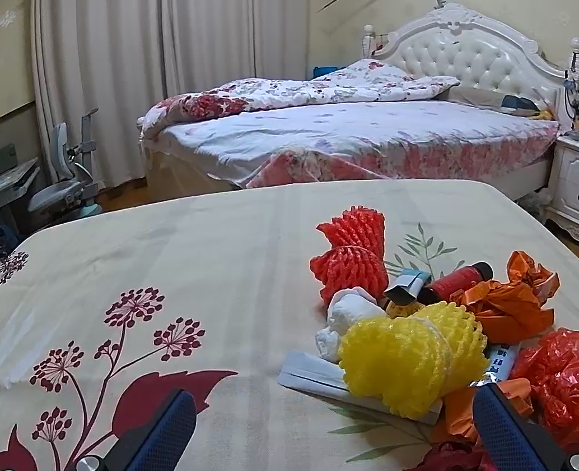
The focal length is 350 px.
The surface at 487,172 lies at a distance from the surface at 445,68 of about 1.51 metres.
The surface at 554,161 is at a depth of 1.40 metres.
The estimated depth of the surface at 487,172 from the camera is 1.08 metres.
